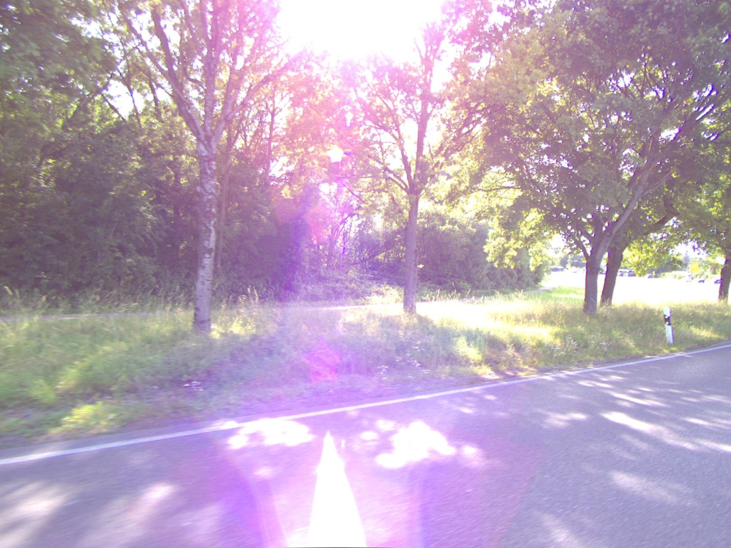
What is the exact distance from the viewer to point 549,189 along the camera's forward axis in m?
20.4

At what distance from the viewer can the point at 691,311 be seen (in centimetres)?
1863

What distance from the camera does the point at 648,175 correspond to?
18933 mm

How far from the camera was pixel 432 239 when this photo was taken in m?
38.3

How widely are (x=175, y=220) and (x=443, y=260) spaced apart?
24.7 m

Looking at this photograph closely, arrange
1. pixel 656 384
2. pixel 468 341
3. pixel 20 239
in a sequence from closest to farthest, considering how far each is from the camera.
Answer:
pixel 656 384 → pixel 468 341 → pixel 20 239

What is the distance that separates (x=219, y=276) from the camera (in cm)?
1955

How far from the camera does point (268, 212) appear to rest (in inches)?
982

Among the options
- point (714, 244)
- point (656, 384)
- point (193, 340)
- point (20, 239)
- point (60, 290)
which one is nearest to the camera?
point (656, 384)

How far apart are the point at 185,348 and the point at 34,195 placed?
39.5ft

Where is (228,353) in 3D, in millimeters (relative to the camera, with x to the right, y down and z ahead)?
(-2273, 1264, 7344)

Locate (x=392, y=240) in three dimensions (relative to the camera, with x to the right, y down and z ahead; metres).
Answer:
(2.36, -2.84, 39.93)

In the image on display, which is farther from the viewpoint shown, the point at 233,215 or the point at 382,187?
the point at 233,215

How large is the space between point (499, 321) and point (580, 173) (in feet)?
16.2

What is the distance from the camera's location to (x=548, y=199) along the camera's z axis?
17.7 metres

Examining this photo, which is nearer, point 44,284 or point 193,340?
point 193,340

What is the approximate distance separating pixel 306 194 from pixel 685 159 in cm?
1571

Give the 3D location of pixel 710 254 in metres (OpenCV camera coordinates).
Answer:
(24.95, -1.38, 34.10)

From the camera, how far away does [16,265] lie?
15972 millimetres

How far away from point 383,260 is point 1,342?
34274 millimetres

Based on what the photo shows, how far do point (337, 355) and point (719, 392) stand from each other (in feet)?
18.5

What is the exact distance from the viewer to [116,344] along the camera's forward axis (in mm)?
7754

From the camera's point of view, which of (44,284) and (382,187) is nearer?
(44,284)
